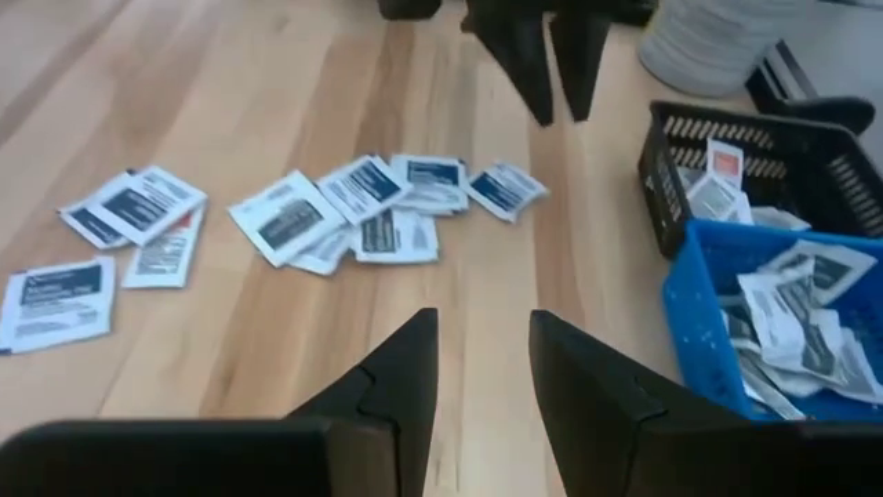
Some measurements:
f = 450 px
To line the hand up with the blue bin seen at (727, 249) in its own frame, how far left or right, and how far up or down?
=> Right: 15.9 cm / down: 3.7 cm.
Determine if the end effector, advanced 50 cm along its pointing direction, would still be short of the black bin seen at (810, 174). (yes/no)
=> No.
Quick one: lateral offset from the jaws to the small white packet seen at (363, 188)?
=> Left: 6.4 cm.
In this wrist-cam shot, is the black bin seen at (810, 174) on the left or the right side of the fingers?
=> Right.
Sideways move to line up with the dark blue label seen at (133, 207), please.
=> Left: 20.1 cm.
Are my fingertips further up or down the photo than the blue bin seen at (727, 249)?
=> Down.
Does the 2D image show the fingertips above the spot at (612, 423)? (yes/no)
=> Yes.
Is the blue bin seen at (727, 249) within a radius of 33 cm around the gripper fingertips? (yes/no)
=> Yes.
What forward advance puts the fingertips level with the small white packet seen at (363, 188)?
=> About 20.6 cm.
